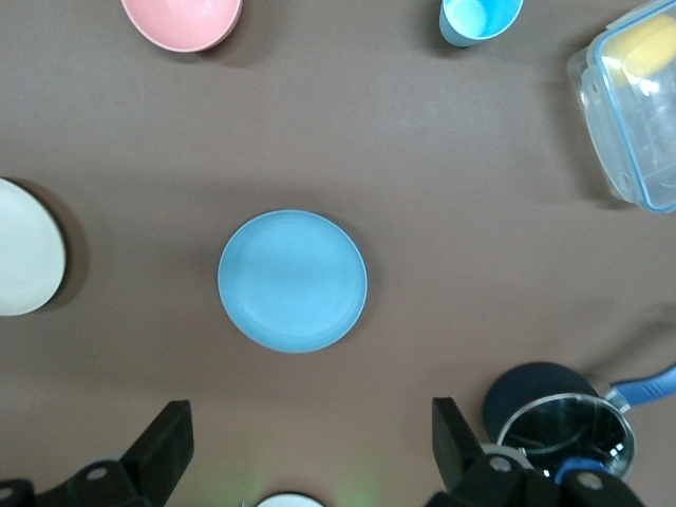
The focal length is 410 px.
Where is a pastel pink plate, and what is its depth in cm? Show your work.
Location: (180, 25)
Edge pixels: (135, 26), (233, 26)
Span in the image = 233 - 135 = 98 px
Physical span ≈ 10.9 cm
Depth = focal length × physical span / span in the image = 410 × 10.9 / 98 = 45.6 cm
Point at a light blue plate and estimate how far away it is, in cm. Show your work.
Location: (292, 271)
Edge pixels: (218, 281), (367, 281)
Span in the image = 367 - 218 = 149 px
Physical span ≈ 20.1 cm
Depth = focal length × physical span / span in the image = 410 × 20.1 / 149 = 55.3 cm
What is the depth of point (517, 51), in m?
0.474
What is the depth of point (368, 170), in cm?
52.0
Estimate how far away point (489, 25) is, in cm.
45.4
